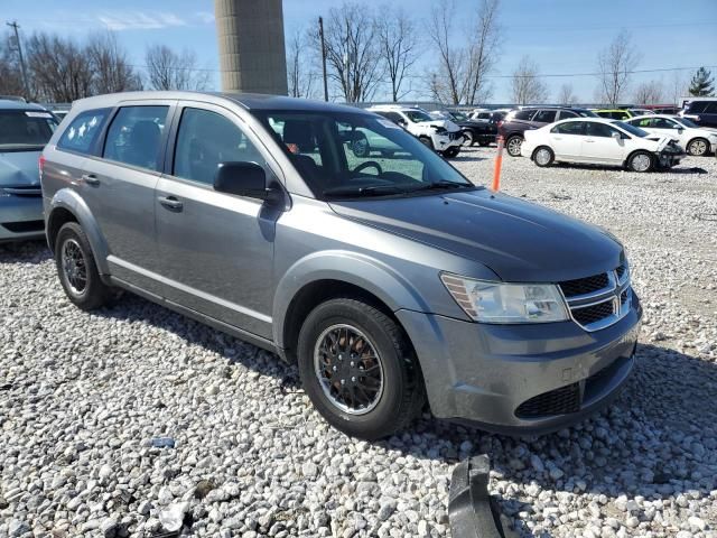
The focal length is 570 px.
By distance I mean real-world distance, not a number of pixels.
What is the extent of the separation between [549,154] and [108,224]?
53.1 ft

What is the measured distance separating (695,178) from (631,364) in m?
14.7

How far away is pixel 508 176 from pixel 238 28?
1192cm

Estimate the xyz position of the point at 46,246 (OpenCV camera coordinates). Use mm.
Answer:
(-4038, -297, 7348)

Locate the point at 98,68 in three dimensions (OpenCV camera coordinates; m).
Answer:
(-30.97, -23.77, 67.50)

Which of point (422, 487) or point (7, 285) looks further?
point (7, 285)

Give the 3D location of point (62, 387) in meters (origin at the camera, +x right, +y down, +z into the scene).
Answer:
(-1.94, 0.77, 3.71)

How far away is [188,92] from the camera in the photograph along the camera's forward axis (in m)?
4.05

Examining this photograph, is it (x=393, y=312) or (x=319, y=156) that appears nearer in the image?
(x=393, y=312)

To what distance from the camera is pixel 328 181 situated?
336cm

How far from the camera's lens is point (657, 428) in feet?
10.9

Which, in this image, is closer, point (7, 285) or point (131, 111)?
point (131, 111)

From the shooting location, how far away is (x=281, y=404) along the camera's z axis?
3.50 meters

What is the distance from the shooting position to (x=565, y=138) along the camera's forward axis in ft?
57.9

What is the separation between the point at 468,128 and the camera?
86.7ft

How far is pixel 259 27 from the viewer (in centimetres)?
2108

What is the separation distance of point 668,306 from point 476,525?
385 cm

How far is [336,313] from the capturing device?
296 centimetres

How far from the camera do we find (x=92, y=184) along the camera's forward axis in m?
4.46

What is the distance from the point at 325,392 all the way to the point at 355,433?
280 mm

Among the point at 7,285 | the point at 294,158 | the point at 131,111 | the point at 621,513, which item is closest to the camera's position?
the point at 621,513

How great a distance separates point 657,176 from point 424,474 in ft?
51.8

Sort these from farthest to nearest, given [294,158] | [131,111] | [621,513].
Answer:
[131,111] → [294,158] → [621,513]
